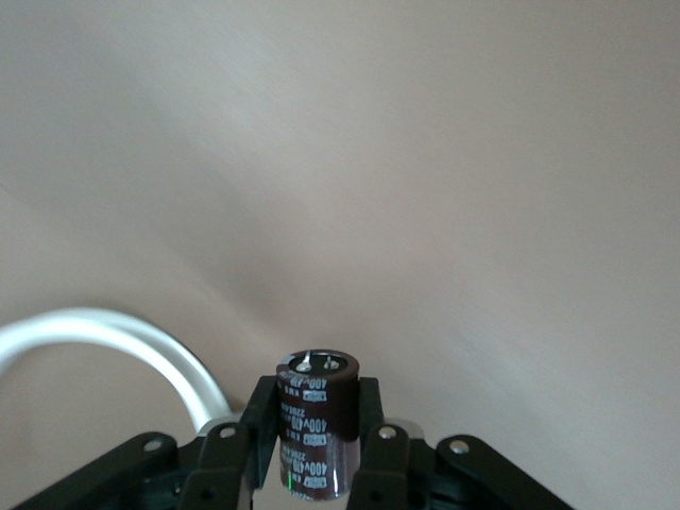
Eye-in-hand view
(1) Please compare the glossy dark-brown cylindrical electrolytic capacitor at 316,426 and the point at 384,230 and say which is nearer to the camera.
Solution: Of the glossy dark-brown cylindrical electrolytic capacitor at 316,426 and the point at 384,230, the lower depth value goes to the glossy dark-brown cylindrical electrolytic capacitor at 316,426.
(2) How much more remote from the camera is the point at 158,106 than the point at 302,375?
Solution: Subtracting the depth of the point at 302,375 from that of the point at 158,106 gives 8.6 cm.
(3) Give the depth of the point at 313,485 relative to the camera.
Solution: The depth of the point at 313,485 is 13.8 cm.
(4) Work out how far the glossy dark-brown cylindrical electrolytic capacitor at 316,426 is from the point at 158,106.
Solution: The real-world distance between the glossy dark-brown cylindrical electrolytic capacitor at 316,426 and the point at 158,106 is approximately 18.8 cm.
(5) Find the distance between the point at 313,485 and the point at 366,118.
Solution: The point at 366,118 lies at a distance from the point at 313,485 of about 17.9 cm.
